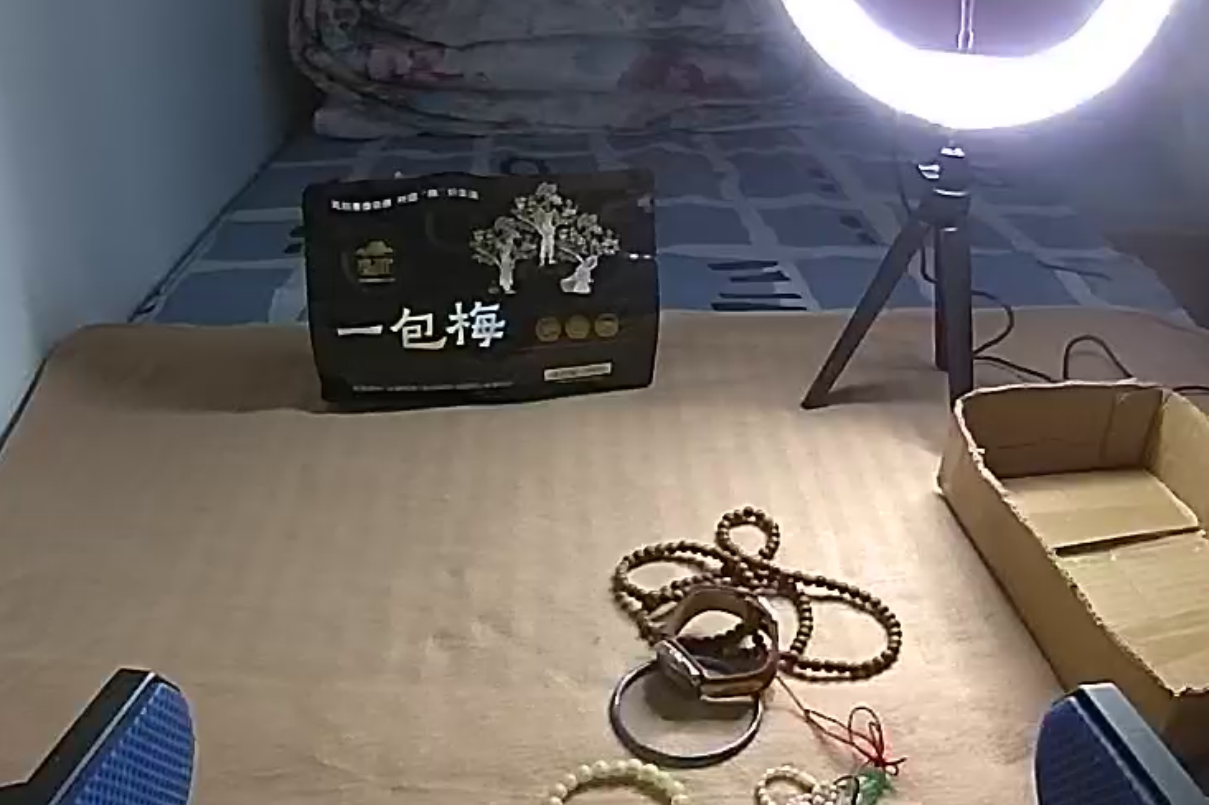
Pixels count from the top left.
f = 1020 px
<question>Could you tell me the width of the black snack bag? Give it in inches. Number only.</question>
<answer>5.9</answer>
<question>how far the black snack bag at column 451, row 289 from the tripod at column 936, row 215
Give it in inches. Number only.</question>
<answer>12.5</answer>
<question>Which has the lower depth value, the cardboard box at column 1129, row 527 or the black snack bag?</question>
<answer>cardboard box</answer>
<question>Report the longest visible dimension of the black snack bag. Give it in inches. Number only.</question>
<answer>9.2</answer>
